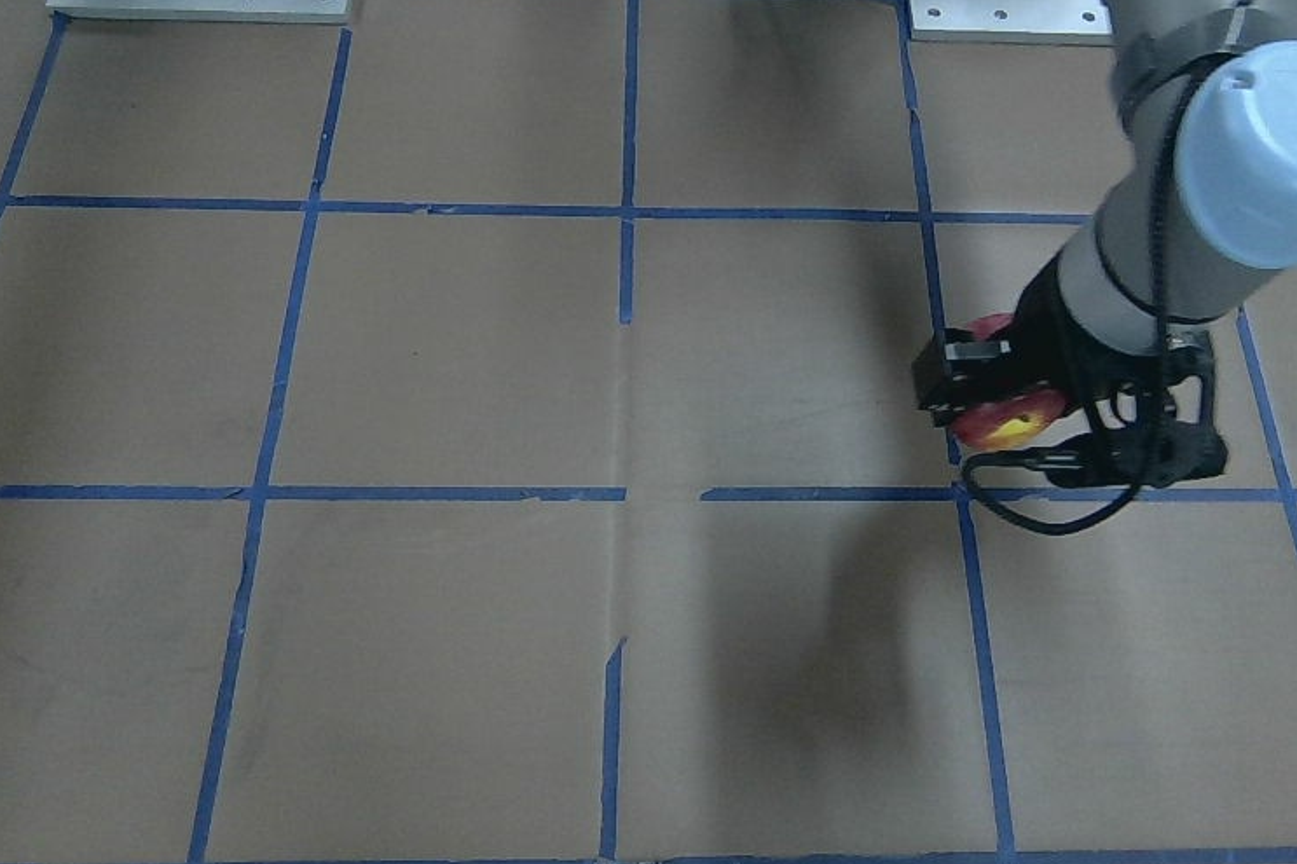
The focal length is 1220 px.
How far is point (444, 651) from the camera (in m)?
0.796
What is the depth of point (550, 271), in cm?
94.1
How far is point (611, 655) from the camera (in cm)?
79.8
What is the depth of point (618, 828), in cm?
74.4
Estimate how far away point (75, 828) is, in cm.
73.1
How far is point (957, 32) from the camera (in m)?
0.528
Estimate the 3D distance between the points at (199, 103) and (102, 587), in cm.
40.6
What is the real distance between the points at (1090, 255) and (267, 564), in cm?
65.2
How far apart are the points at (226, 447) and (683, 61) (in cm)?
48.3
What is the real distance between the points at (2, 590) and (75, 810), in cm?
15.7
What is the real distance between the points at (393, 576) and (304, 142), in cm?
38.0
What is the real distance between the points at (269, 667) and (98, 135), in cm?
47.5
